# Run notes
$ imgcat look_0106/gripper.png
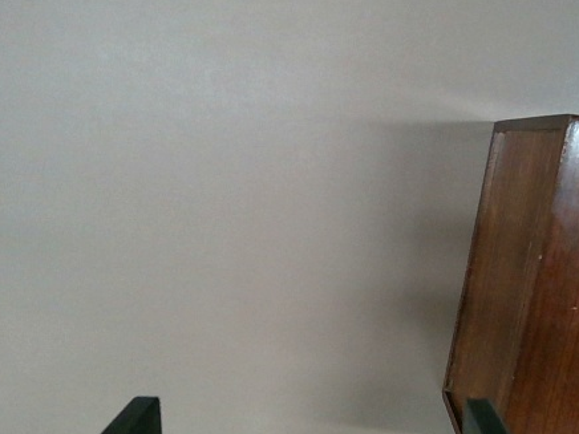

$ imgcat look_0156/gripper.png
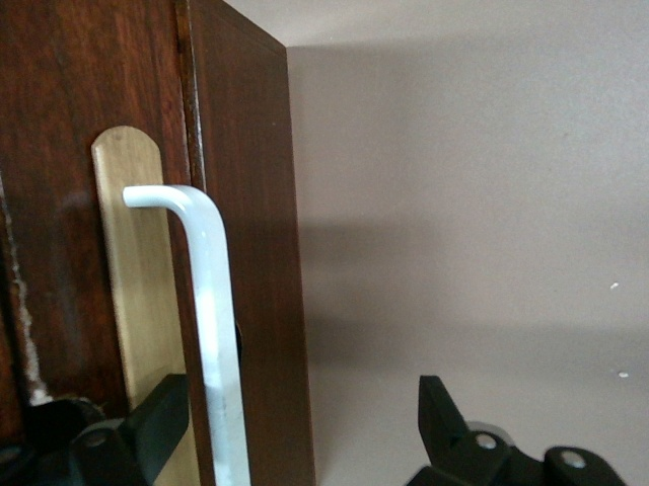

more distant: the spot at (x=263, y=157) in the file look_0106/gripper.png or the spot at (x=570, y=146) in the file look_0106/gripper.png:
The spot at (x=263, y=157) in the file look_0106/gripper.png
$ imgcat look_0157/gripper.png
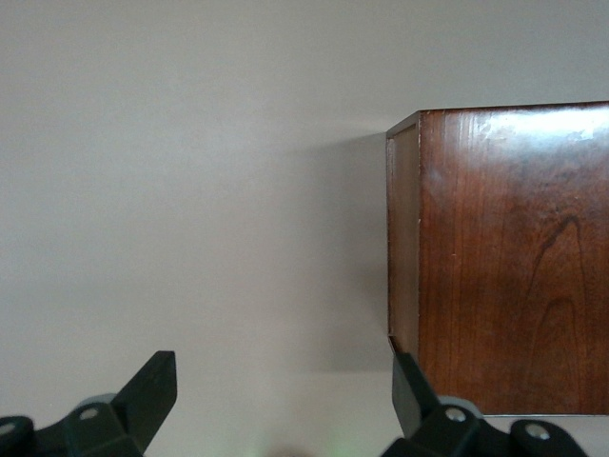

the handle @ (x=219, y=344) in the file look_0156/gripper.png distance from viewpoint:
132 mm
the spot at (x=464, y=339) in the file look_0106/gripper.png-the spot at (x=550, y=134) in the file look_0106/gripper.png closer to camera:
The spot at (x=550, y=134) in the file look_0106/gripper.png
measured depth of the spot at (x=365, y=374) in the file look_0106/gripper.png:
649 mm
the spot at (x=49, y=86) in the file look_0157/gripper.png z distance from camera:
602 mm
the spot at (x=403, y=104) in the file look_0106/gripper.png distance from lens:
595 mm
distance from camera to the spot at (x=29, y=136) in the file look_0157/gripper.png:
616 mm
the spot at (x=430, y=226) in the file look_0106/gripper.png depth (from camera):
610 mm
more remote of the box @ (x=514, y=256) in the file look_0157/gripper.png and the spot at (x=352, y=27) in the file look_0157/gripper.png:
The spot at (x=352, y=27) in the file look_0157/gripper.png
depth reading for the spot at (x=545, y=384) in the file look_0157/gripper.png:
412 mm
